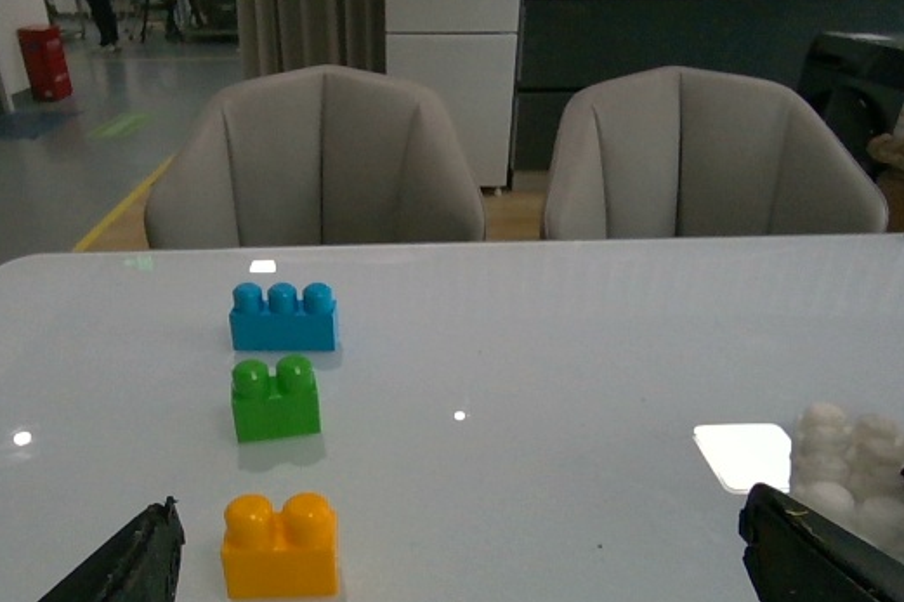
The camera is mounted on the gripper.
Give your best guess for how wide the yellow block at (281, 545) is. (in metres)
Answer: ~0.064 m.
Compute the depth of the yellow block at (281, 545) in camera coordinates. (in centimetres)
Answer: ~37.8 cm.
